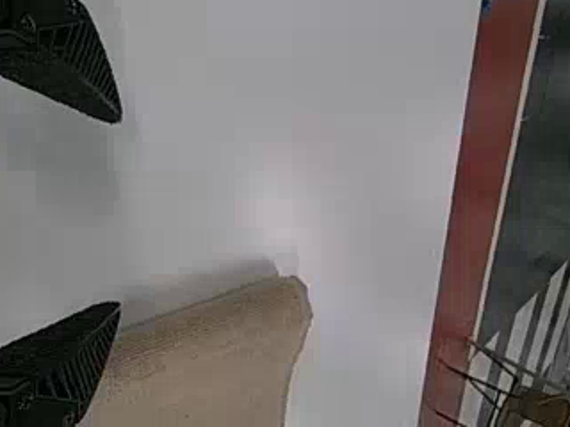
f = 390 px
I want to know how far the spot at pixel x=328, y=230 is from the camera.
around 36.6cm
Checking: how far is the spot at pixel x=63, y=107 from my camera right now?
around 19.4cm
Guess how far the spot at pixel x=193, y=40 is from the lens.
around 22.8cm
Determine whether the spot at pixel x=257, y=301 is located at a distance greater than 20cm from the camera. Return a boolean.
true
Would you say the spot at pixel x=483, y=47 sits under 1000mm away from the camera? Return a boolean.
false
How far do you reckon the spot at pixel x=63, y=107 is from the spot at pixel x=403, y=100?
around 29.8cm
